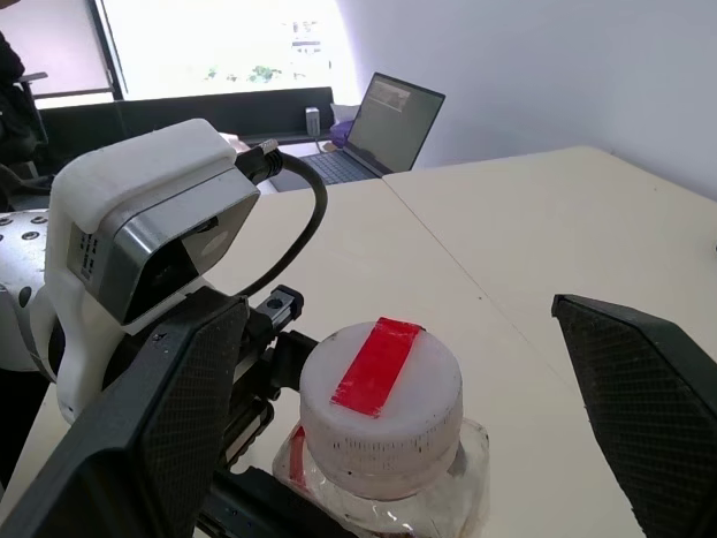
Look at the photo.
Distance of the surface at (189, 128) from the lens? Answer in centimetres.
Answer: 11.6 cm
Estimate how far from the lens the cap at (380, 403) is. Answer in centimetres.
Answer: 9.8 cm
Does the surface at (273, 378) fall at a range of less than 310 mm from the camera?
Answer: yep
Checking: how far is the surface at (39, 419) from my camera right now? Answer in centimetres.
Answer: 32.0 cm
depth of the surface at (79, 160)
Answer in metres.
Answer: 0.102 m
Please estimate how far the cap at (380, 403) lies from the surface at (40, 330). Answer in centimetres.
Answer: 13.6 cm
